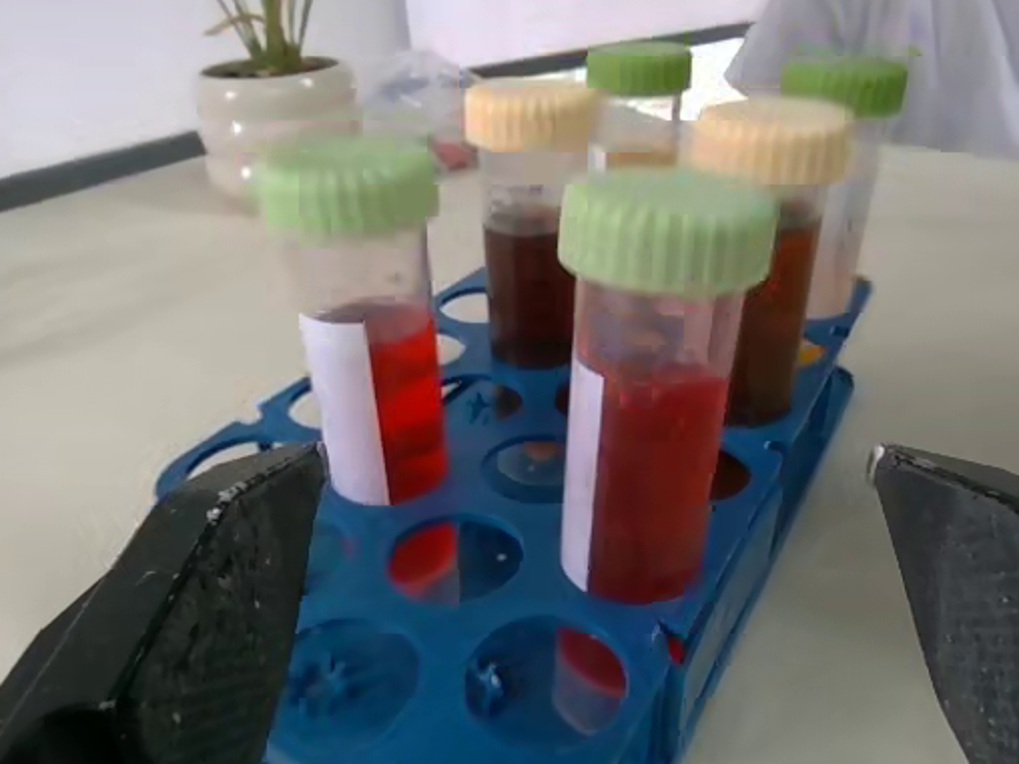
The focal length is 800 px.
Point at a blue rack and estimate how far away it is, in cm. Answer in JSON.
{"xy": [432, 760], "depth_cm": 12.6}
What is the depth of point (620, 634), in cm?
14.7
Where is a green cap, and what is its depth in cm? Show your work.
Pixel: (640, 229)
Opposite edges: (562, 221), (770, 241)
Size in the image = √((770 - 562)² + (241 - 221)²) = 209 px
Physical size ≈ 3.3 cm
Distance = focal length · physical size / size in the image = 800 · 3.3 / 209 = 12.6 cm
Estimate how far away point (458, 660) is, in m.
0.142
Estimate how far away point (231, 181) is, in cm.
51.3
